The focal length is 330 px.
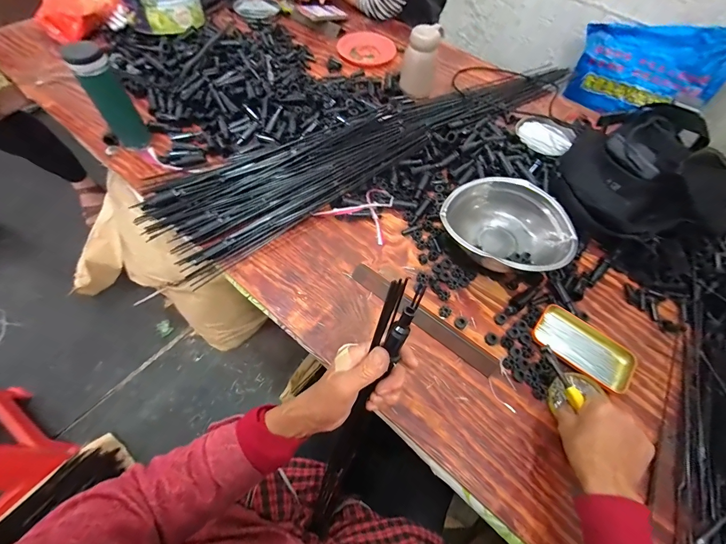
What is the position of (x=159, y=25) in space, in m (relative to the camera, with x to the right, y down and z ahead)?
(-0.528, -0.638, 0.863)

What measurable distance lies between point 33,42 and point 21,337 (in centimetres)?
108.3

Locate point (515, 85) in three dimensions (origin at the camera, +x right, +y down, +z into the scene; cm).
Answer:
(42.0, -51.2, 91.4)

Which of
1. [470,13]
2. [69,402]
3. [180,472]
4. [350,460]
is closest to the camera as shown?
[180,472]

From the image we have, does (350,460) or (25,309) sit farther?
(25,309)

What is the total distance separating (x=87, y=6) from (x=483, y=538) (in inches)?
70.92

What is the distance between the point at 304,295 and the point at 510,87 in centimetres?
82.0

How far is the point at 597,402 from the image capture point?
0.407 m

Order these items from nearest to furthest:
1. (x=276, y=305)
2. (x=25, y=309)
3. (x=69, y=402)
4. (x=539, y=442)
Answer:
(x=539, y=442) < (x=276, y=305) < (x=69, y=402) < (x=25, y=309)

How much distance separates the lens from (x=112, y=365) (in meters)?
1.249

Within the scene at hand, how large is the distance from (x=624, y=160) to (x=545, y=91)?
446 mm

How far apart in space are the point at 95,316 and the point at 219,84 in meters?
1.135

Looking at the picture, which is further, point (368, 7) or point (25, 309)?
point (25, 309)

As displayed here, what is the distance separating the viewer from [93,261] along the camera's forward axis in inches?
48.08

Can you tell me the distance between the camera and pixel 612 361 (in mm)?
527

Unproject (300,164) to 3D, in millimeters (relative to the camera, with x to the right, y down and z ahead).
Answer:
(-121, -210, 650)

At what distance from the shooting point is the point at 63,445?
1.088 m

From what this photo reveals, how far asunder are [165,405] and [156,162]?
0.916 meters

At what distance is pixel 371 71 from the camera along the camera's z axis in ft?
2.971

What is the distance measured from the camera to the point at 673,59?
1.222 metres

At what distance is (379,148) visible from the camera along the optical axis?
682 mm

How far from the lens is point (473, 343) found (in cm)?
52.7

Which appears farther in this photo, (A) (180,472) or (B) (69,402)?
(B) (69,402)
